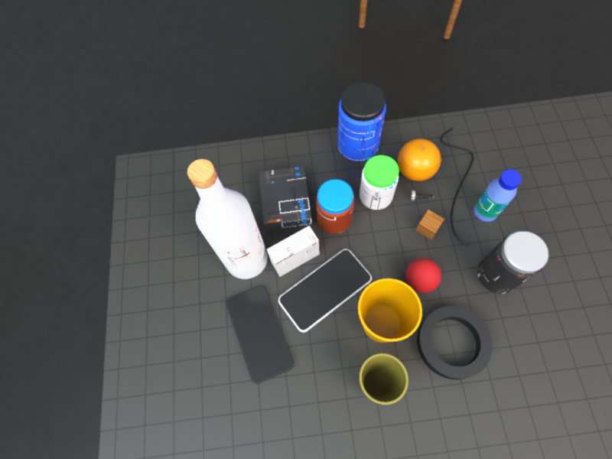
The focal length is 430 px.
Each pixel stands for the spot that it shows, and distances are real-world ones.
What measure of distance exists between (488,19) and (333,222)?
5.641 ft

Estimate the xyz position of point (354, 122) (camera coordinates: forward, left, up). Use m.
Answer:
(0.729, -0.081, 0.180)

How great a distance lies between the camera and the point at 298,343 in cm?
70.8

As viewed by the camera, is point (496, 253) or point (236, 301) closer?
point (496, 253)

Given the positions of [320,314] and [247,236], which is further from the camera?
[320,314]

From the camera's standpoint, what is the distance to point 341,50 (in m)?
1.922

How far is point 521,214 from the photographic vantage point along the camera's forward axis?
77.9 centimetres

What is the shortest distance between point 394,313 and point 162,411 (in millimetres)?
398

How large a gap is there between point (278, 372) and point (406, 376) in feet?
0.674

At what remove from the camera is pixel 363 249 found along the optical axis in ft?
2.514

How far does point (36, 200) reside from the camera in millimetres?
1692

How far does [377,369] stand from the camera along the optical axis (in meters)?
0.683

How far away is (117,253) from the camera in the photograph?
785 millimetres

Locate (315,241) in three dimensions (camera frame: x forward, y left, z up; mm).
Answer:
(702, -15, -19)

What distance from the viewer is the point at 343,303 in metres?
0.728

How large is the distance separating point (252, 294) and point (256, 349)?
9.1 cm

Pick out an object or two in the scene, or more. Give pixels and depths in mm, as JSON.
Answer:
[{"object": "phone", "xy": [324, 290], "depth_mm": 732}, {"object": "cup", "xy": [383, 379], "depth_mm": 677}, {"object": "jar", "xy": [334, 206], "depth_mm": 695}]
